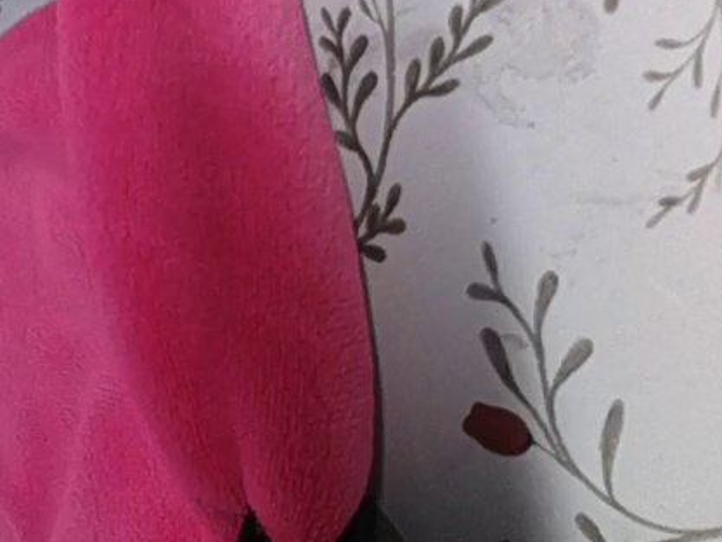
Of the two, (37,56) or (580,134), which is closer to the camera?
(580,134)

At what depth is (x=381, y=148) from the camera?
9.7 cm

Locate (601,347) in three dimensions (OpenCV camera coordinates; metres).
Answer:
(0.035, 0.011, 0.081)

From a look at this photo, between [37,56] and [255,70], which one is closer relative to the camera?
[255,70]

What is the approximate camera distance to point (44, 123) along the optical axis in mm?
117

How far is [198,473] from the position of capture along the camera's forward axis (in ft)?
0.30

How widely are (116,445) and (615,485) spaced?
3.64 inches

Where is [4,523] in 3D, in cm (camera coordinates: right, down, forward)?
(-10.6, 7.9, 14.6)

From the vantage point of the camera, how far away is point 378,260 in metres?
0.10

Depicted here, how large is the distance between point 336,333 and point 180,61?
0.158ft

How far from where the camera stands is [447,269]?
92mm

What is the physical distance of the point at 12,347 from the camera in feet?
0.44

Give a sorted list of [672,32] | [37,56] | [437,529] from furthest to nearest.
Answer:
[37,56], [437,529], [672,32]

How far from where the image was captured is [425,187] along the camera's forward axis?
0.09 metres

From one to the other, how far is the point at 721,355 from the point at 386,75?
6.9 cm

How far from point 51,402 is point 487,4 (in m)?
0.13

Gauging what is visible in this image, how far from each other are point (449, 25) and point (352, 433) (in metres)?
0.07

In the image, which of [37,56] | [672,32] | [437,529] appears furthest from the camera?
[37,56]

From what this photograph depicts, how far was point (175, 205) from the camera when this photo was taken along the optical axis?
3.41 inches

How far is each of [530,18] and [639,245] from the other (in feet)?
0.12

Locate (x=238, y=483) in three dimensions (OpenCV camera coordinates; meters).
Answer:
(-0.019, 0.034, 0.088)

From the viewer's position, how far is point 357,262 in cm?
9.5

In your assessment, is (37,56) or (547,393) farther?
(37,56)
